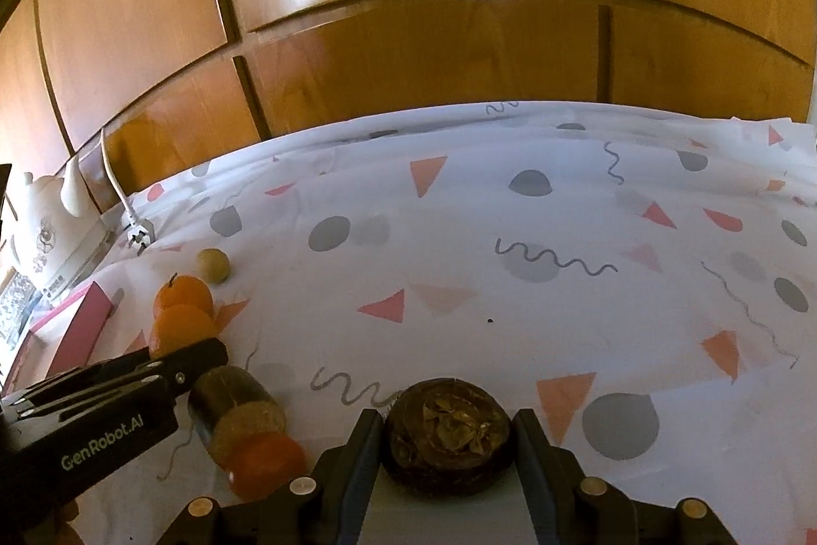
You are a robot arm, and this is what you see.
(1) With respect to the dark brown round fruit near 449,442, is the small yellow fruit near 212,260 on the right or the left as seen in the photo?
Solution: left
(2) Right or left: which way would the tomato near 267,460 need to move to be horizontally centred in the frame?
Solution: right
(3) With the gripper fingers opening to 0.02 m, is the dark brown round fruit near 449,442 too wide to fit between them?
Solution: yes
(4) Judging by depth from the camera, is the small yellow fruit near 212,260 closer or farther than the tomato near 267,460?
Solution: farther
